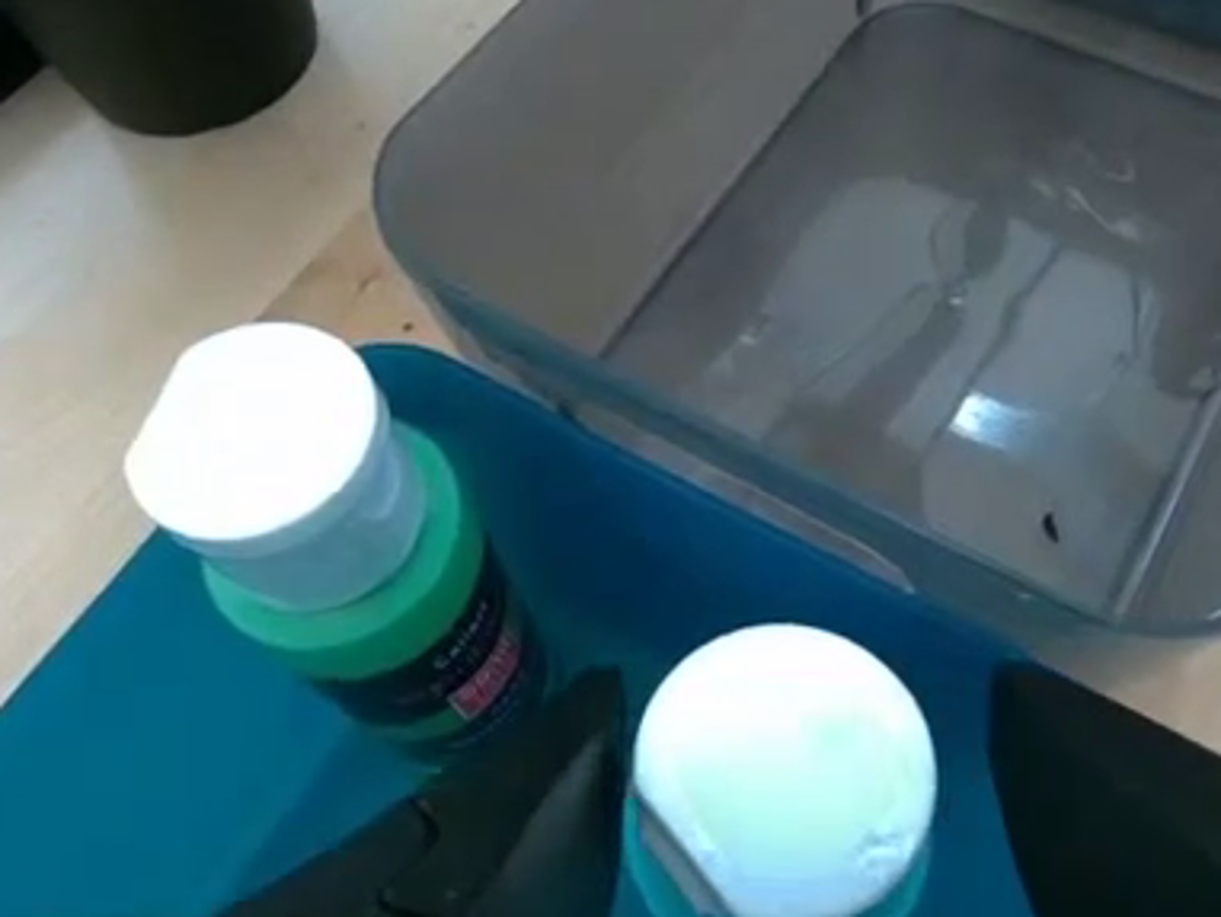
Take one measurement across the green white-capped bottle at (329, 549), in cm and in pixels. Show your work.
Real size ≈ 3.2 cm
Opposite edges: (230, 625), (447, 461)
Size in the image = √((447 − 230)² + (625 − 461)²) = 272 px
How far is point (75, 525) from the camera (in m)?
0.218
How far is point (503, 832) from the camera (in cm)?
6.9
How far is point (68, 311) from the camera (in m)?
0.244
